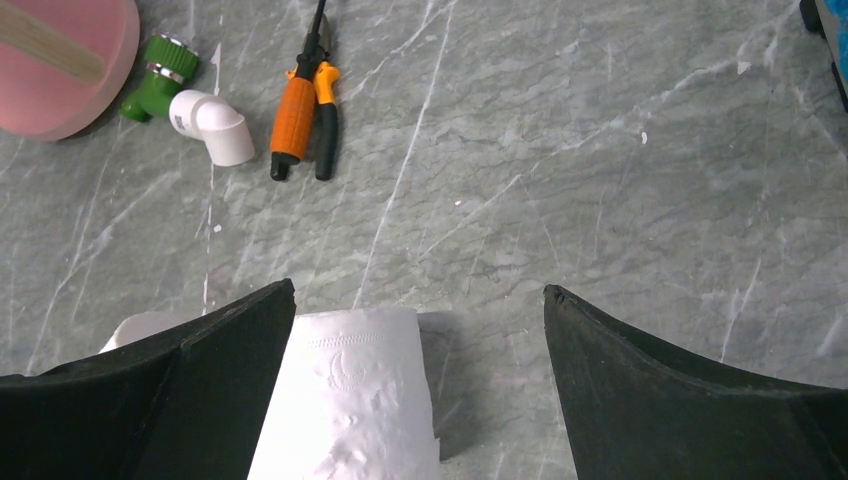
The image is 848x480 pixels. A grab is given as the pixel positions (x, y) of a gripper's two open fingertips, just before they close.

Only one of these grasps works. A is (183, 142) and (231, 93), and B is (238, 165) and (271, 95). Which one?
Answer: A

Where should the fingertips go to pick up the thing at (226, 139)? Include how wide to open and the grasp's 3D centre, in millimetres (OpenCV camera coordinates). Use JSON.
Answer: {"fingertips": [[201, 160], [248, 101]], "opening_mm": 62, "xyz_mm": [-169, -87, 351]}

